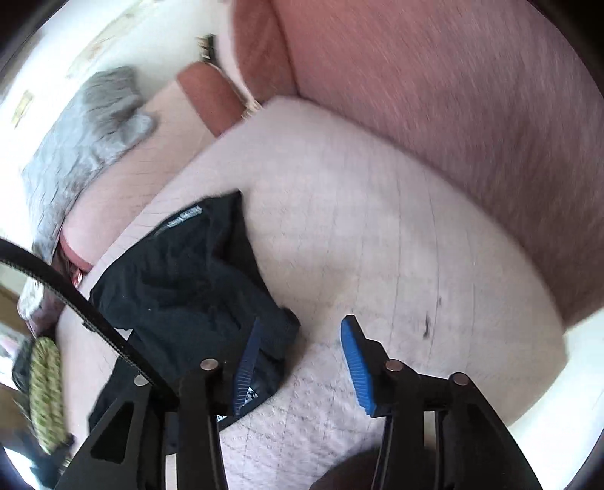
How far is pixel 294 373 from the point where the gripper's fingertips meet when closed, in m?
0.089

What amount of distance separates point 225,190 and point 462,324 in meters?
0.382

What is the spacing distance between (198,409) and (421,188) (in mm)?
278

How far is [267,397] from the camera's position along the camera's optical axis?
0.598ft

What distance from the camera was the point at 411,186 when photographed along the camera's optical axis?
9.37 inches

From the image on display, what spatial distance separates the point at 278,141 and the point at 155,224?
31.5cm

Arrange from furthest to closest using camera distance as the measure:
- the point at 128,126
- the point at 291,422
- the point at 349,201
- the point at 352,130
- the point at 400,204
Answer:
1. the point at 128,126
2. the point at 352,130
3. the point at 349,201
4. the point at 400,204
5. the point at 291,422

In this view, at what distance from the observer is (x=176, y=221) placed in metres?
0.370

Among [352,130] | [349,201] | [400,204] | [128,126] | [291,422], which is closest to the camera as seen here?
[291,422]

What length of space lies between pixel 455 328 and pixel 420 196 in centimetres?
14.8

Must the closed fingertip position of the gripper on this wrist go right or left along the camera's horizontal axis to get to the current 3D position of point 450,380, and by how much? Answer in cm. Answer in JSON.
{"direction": "right", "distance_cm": 5.5}

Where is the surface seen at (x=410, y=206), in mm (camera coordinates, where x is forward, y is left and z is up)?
(225, -121, 58)

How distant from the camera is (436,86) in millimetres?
158

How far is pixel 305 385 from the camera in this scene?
18.1 centimetres

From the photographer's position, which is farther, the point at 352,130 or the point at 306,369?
the point at 352,130

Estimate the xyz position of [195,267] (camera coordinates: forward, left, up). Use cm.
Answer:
(29.6, 14.0, -1.0)

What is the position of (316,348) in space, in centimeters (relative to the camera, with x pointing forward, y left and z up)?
(19.4, -1.6, -7.8)

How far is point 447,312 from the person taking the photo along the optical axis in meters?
0.162

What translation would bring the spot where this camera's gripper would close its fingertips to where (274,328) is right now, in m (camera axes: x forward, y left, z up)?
(0.054, 0.021, -0.019)

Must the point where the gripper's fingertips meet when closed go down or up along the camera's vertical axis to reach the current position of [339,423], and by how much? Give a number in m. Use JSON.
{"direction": "down", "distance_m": 0.100}

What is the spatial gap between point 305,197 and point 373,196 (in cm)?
8.6

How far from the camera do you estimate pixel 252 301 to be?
0.205m

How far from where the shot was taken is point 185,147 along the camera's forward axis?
503mm

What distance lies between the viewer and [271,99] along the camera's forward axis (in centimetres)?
50.5

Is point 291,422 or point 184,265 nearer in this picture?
point 291,422

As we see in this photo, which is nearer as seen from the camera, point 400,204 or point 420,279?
point 420,279

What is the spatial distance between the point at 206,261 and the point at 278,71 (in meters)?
0.518
